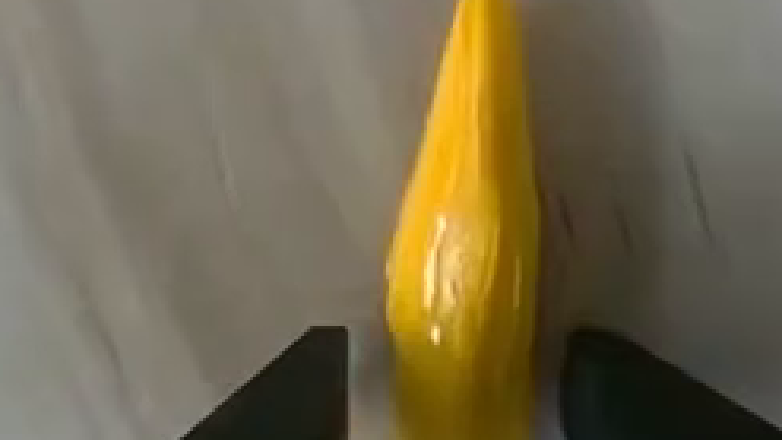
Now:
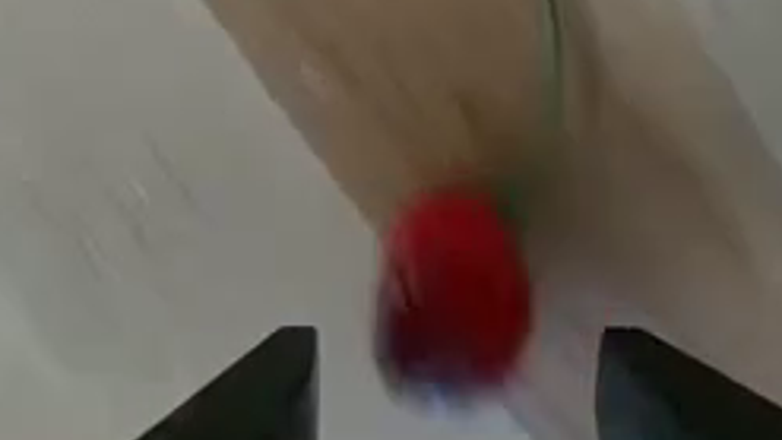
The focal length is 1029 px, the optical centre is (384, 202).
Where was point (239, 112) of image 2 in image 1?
out of view
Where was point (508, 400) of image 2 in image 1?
out of view
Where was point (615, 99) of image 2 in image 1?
out of view
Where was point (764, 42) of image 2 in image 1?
out of view
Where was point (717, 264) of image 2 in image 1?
out of view
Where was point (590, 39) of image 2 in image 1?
out of view
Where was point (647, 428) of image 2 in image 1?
on the gripper
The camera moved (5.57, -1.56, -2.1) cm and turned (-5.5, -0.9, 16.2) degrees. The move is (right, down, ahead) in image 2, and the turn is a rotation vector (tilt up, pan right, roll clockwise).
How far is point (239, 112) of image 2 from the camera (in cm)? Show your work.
In image 1: out of view, so can't triangulate
Estimated depth ≈ 12.0 cm
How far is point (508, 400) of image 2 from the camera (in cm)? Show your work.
In image 1: out of view, so can't triangulate
Estimated depth ≈ 13.2 cm
